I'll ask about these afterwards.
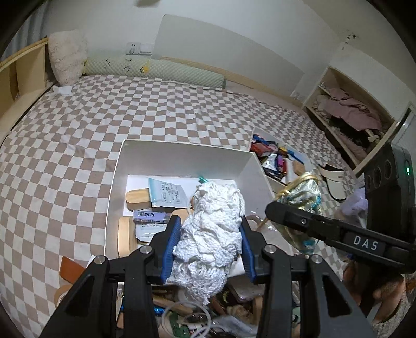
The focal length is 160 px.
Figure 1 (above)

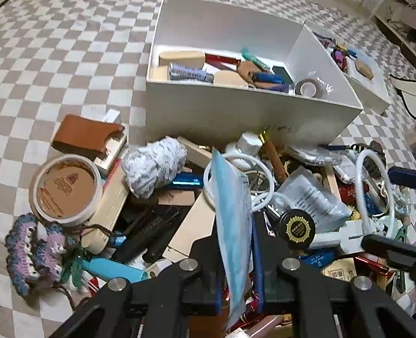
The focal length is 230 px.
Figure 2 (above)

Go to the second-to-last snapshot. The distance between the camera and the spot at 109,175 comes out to 33 cm.
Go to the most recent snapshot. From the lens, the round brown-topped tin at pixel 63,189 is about 22 cm away.
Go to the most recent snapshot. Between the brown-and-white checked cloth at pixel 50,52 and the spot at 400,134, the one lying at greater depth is the spot at 400,134.
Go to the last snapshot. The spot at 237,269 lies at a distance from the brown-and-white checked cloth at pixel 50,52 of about 50 cm.
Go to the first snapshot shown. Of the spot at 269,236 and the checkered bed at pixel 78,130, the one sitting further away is the checkered bed at pixel 78,130.
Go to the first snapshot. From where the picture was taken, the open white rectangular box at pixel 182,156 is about 33 cm away.
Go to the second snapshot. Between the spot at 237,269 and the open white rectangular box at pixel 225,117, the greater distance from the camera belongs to the open white rectangular box at pixel 225,117.
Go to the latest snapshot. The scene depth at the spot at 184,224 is 22 cm.
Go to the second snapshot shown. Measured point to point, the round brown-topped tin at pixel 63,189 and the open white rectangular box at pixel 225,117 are 20 cm apart.
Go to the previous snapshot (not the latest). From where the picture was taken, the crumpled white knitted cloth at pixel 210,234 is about 9 cm away.
